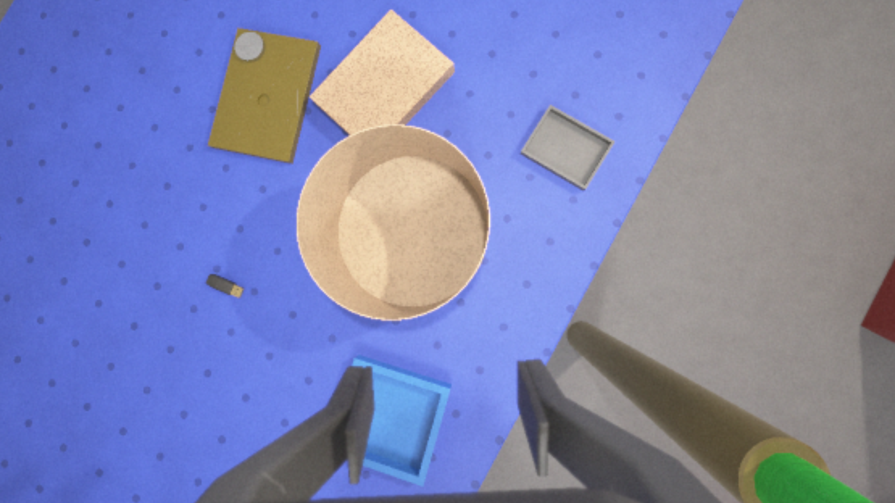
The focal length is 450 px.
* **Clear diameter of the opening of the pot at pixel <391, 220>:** 17.5 centimetres
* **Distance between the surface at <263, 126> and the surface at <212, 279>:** 19.1 centimetres
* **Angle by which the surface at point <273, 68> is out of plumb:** 90 deg
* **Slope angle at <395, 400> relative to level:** 0 deg
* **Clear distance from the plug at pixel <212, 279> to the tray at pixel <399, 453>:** 15.7 centimetres
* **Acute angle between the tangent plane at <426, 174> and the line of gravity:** 90 deg
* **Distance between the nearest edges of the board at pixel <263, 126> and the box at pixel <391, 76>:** 1.2 centimetres
